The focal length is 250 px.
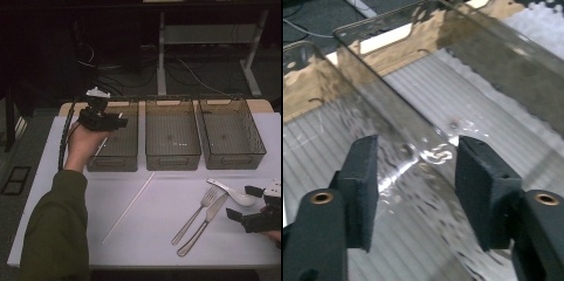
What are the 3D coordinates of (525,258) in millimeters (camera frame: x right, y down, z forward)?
(26, 30, 69)

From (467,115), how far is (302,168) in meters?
0.20

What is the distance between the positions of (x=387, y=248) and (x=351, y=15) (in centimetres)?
166.2

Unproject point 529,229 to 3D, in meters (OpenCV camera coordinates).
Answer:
(0.026, 0.022, 0.066)

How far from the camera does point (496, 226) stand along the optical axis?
7.7 cm

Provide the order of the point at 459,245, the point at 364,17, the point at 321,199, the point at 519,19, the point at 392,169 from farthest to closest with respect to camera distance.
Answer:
1. the point at 364,17
2. the point at 519,19
3. the point at 392,169
4. the point at 459,245
5. the point at 321,199

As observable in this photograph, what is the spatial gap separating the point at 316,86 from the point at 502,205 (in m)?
0.24

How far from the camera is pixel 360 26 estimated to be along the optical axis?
261 mm

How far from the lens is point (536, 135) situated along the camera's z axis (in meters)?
0.32

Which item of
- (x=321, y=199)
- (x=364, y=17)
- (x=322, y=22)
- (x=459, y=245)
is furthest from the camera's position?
(x=364, y=17)

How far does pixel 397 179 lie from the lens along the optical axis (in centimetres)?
23.3

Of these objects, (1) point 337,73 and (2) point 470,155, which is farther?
(1) point 337,73

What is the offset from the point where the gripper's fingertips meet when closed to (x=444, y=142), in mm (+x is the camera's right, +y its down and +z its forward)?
(17, -5, 82)

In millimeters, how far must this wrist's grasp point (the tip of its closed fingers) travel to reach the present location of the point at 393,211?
131

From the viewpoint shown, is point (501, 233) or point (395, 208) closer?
point (501, 233)

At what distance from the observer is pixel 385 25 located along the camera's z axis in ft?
0.94

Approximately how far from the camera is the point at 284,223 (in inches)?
7.81

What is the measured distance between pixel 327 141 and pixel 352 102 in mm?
60

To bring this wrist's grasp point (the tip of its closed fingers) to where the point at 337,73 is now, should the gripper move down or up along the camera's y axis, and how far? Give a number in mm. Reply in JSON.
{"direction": "up", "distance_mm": 65}

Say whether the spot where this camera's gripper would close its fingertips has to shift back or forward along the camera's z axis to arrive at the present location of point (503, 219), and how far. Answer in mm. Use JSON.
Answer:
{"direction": "back", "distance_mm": 36}

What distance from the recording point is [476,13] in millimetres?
310

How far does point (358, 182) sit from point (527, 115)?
0.30 metres

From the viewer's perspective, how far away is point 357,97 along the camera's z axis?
0.681 ft

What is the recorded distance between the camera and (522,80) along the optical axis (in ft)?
1.00

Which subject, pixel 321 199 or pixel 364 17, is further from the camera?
pixel 364 17

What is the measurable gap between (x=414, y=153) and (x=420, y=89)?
159mm

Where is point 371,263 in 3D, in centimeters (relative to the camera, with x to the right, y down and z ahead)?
(-4.2, 10.0, 20.1)
